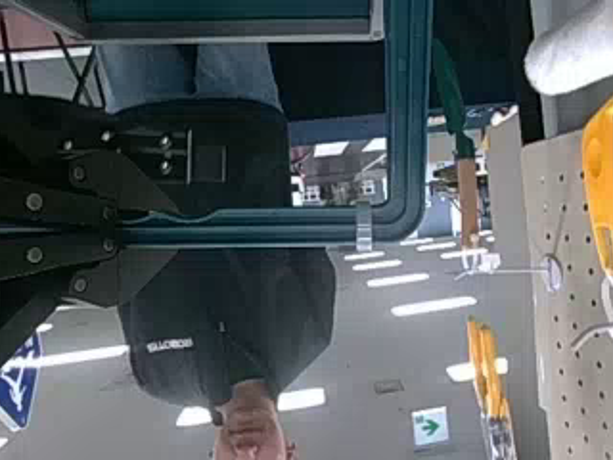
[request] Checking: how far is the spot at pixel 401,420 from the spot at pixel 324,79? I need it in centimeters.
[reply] 266.8
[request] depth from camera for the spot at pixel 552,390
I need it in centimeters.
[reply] 42.6
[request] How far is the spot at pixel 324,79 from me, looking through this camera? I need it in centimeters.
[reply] 143.3
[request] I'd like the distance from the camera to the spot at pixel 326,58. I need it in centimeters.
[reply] 142.5
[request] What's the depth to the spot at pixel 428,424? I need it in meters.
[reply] 3.027
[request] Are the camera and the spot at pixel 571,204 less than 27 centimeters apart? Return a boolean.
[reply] False
